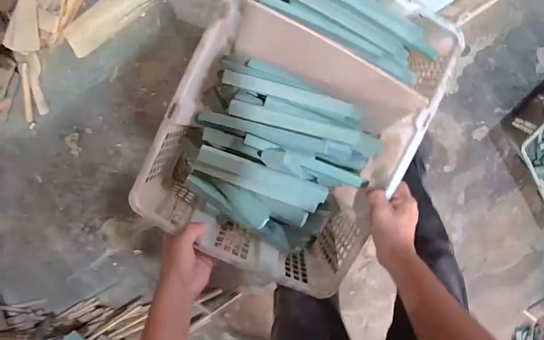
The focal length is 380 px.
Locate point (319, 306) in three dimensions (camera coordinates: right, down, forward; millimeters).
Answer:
(91, 261, 690)

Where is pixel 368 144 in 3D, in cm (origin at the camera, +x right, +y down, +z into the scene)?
(15.7, -4.1, 60.3)

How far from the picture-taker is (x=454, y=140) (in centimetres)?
110.2

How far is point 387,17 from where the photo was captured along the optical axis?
54.2 cm

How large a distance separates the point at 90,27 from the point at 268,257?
862 mm

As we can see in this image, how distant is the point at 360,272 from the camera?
4.284 feet

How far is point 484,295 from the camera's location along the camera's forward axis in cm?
137.6

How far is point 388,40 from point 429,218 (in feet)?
1.52

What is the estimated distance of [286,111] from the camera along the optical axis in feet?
1.90

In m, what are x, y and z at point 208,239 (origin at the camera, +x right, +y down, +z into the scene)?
(-0.094, 0.102, 0.547)

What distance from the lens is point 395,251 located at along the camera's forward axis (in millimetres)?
491

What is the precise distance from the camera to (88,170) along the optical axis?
118.4 centimetres

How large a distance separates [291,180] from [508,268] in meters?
1.24

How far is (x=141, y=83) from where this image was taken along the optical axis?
1.08 m

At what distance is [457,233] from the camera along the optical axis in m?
1.25

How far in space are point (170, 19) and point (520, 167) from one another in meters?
1.24
